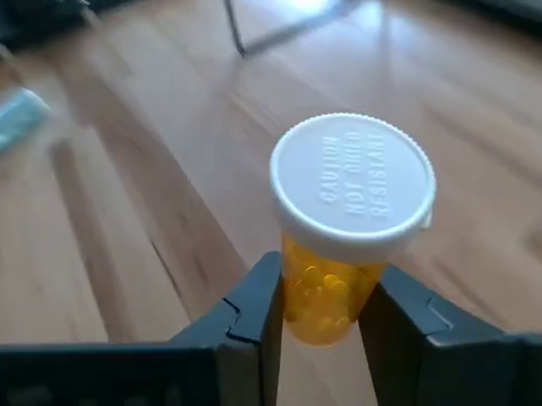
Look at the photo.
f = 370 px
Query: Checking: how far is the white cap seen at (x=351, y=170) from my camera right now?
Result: ~6.0 centimetres
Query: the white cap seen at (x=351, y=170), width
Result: ~2.6 centimetres
